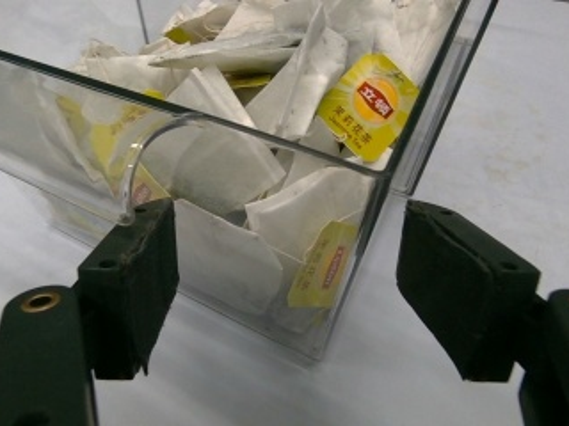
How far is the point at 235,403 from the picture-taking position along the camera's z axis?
12.9 centimetres

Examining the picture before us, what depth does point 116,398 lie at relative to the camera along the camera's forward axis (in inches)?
5.03

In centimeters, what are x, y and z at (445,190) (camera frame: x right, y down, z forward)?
(8.1, -1.1, 20.1)

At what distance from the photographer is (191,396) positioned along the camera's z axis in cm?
13.0

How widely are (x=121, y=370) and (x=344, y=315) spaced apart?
0.326 ft

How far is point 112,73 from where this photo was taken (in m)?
0.133

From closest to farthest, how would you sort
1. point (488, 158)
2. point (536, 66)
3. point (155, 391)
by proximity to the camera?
point (155, 391)
point (488, 158)
point (536, 66)

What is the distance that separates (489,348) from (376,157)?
6.4 centimetres

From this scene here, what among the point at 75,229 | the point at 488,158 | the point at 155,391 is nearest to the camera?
the point at 155,391

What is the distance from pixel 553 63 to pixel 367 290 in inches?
9.94

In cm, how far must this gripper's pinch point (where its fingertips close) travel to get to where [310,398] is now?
5.9

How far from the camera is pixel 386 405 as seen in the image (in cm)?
13.2

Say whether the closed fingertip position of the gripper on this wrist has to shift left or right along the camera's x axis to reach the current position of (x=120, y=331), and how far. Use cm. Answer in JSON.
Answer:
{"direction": "left", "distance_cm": 3.0}

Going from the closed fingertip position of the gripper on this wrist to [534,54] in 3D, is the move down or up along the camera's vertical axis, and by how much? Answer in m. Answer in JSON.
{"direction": "up", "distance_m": 0.128}

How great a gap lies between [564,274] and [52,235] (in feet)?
0.742

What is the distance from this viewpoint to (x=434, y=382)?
0.138m

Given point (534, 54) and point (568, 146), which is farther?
point (534, 54)

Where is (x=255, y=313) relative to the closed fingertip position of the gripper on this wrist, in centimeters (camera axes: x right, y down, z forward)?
(-1.1, 2.6, 1.9)

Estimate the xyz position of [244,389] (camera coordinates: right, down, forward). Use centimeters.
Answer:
(-1.4, 6.1, 13.2)

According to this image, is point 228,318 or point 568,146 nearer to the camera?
point 228,318

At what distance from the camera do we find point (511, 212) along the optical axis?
0.635 feet

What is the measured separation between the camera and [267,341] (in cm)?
14.4

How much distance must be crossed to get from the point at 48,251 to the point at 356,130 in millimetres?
142

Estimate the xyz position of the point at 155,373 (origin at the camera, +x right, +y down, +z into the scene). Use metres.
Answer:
(-0.046, 0.057, 0.134)

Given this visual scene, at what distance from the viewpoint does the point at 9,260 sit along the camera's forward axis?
16.0cm

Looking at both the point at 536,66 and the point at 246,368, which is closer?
the point at 246,368

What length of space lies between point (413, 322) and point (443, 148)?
113 millimetres
